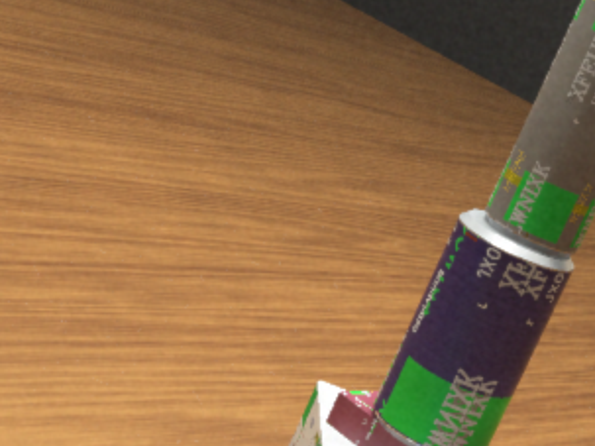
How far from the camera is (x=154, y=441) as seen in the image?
962 millimetres

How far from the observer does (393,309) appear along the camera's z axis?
4.687 feet

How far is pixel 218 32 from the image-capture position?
244.5cm

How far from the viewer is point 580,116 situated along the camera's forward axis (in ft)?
2.61

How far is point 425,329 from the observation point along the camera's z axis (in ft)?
2.74

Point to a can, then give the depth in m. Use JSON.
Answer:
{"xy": [470, 340], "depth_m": 0.820}

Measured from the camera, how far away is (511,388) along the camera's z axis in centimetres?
83.9

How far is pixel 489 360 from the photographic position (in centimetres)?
82.2
